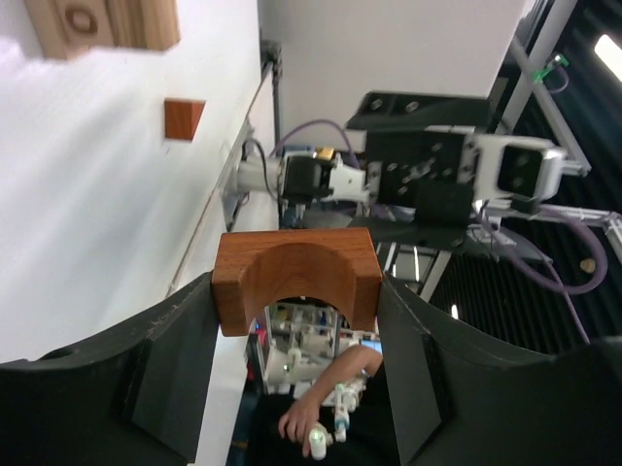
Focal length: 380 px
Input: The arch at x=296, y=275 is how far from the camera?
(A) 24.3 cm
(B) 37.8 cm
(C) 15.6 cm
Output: (C)
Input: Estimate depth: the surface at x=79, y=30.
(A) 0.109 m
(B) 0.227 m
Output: (B)
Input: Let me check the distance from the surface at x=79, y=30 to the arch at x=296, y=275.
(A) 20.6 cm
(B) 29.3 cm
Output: (A)
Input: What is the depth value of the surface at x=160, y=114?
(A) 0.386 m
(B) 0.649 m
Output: (A)
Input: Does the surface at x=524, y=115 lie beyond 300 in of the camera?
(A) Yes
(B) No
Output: (B)
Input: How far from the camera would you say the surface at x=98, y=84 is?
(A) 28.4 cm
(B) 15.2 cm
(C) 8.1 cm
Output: (A)
